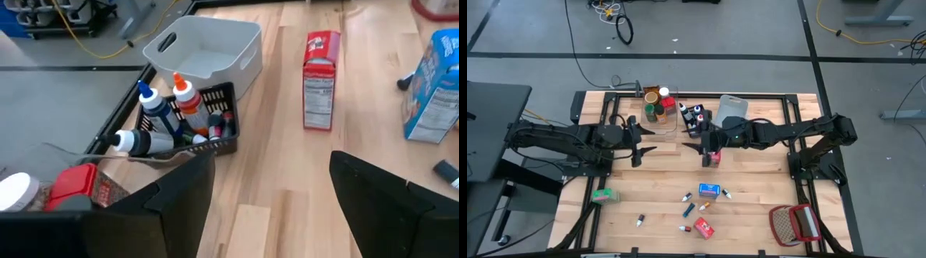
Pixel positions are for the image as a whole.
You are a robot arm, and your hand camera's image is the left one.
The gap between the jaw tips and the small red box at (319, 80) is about 8.4 inches.
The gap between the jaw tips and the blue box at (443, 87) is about 9.9 inches.
